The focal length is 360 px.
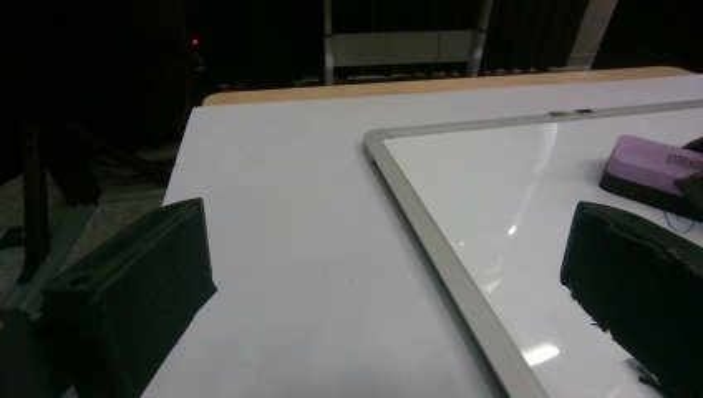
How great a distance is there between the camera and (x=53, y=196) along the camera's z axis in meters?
1.304

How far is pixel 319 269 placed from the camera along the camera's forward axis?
0.221 metres

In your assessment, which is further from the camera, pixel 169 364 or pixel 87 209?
pixel 87 209

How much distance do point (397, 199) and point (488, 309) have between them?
0.103 metres

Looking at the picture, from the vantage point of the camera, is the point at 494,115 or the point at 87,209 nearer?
the point at 494,115

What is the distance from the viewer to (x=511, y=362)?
0.537 feet

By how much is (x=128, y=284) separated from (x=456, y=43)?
1.905 meters

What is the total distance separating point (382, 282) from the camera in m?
0.213

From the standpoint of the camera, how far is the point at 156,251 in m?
0.069

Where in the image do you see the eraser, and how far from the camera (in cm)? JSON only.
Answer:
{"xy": [652, 166], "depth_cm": 25.3}

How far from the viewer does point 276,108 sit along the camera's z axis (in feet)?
1.350

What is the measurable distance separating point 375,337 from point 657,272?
0.449 ft

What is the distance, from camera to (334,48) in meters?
1.683

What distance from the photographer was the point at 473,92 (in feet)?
1.491

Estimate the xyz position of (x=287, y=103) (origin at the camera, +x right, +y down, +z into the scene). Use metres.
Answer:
(-0.075, -0.112, 0.422)

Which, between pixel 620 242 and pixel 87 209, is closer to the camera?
pixel 620 242

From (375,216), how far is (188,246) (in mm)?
190

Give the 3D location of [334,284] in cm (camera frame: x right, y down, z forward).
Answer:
(-1.0, 5.0, 21.2)
